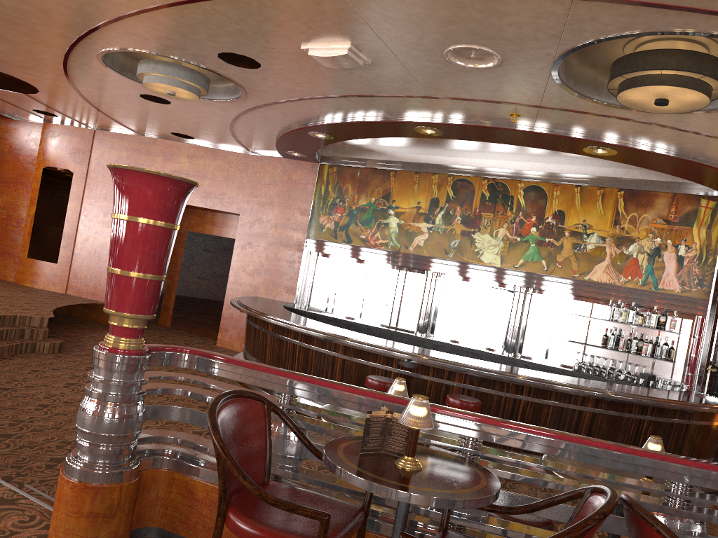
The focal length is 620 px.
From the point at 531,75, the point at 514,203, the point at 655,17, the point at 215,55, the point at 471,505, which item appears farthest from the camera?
the point at 514,203

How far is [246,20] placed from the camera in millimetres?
5005

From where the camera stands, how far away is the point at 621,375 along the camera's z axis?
26.9 feet

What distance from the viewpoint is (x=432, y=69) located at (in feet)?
17.6

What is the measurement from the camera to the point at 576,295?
350 inches

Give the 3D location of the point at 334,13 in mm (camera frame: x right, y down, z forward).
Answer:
(-177, -1936, 4556)

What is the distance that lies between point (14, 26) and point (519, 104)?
5118 millimetres

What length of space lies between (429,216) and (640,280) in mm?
3234

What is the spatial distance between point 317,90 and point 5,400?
4.33 meters

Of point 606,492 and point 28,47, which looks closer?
point 606,492

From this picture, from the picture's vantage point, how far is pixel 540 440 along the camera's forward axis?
2482 millimetres

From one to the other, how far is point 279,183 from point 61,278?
4605 millimetres

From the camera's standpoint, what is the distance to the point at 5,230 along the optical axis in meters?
12.2

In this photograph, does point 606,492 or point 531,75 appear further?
point 531,75

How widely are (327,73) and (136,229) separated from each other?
3912 millimetres

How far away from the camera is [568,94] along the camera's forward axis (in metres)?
5.36

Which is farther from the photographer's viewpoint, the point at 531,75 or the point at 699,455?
the point at 699,455

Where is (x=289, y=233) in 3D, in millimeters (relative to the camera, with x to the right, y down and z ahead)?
(-1230, -776, 10959)

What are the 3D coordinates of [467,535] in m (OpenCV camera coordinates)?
(0.44, 1.05, 2.53)

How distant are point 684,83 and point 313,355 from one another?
4711mm

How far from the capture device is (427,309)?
9.78m

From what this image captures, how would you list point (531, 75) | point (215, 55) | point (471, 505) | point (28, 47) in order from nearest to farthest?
point (471, 505) → point (531, 75) → point (215, 55) → point (28, 47)

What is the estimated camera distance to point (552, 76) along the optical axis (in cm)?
498
